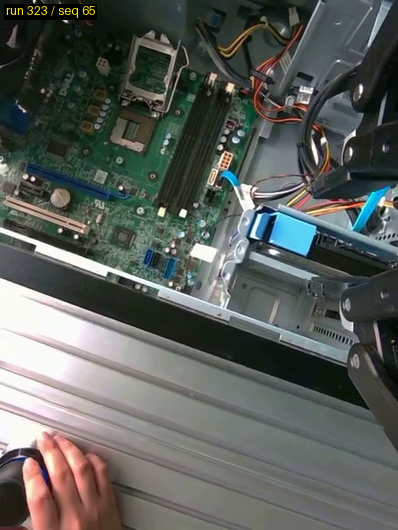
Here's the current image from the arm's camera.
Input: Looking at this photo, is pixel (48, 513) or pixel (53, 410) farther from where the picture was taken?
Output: The farther one is pixel (53, 410).
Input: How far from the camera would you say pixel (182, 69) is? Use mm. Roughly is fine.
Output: Approximately 349 mm.
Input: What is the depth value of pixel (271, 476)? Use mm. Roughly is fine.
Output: 355 mm, roughly.
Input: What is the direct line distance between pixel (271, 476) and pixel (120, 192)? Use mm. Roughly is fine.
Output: Around 346 mm.
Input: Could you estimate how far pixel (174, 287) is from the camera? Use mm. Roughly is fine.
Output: It's roughly 342 mm from the lens.
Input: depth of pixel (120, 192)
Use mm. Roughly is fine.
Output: The camera is 339 mm from pixel (120, 192).
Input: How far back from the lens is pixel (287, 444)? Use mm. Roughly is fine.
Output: 358 mm or so.
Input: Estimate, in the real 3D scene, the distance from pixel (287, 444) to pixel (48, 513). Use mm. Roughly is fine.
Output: Roughly 242 mm.
